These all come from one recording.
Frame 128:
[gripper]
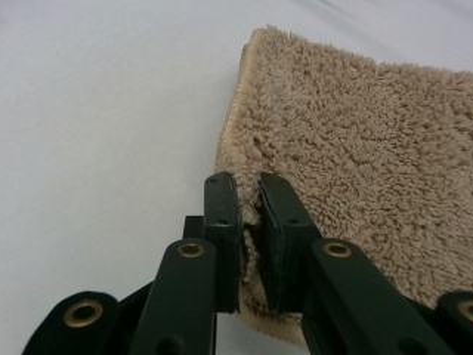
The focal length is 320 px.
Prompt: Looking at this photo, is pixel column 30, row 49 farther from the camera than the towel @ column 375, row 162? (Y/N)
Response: Y.

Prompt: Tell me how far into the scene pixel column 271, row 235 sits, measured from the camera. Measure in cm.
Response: ~8.1cm.

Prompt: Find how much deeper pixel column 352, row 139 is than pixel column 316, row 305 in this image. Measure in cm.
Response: ~6.8cm.

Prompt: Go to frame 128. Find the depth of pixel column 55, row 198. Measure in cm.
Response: ~14.7cm.

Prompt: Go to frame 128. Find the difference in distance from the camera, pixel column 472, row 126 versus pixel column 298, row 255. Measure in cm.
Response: ~6.1cm.

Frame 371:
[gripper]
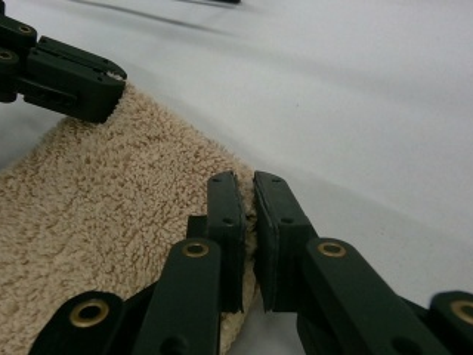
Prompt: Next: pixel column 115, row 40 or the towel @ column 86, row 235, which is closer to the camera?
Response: The towel @ column 86, row 235.

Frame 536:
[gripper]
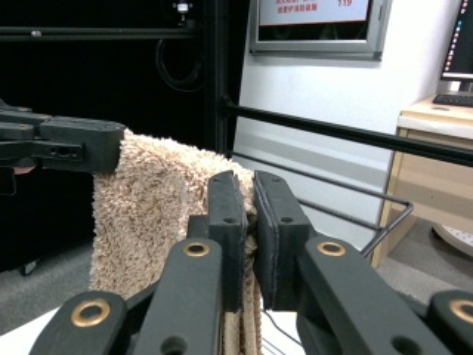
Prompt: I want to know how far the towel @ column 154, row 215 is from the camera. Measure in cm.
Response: ~17.0cm.

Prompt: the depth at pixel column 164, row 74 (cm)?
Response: ~138.4cm.

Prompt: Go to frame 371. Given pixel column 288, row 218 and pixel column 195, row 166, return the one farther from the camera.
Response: Pixel column 195, row 166.

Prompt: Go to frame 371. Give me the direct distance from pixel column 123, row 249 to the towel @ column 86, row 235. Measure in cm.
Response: ~1.9cm.

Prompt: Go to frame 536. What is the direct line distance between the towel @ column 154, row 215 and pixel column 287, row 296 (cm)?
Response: ~10.6cm.

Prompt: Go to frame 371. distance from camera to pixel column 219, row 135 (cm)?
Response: ~15.2cm.

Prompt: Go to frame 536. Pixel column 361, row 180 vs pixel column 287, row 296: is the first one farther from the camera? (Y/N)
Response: Y.

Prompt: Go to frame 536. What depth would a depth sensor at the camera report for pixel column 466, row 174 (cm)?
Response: ~119.3cm.

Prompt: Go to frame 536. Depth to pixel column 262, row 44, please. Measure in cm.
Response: ~151.8cm.

